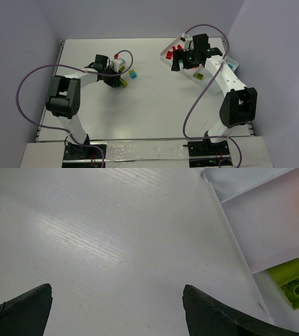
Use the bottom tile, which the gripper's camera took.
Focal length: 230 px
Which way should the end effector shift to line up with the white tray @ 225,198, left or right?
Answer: right
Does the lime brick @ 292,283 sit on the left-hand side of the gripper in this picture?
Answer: no
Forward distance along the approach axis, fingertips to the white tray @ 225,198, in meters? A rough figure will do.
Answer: 0.14 meters
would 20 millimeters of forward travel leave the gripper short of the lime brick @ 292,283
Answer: yes
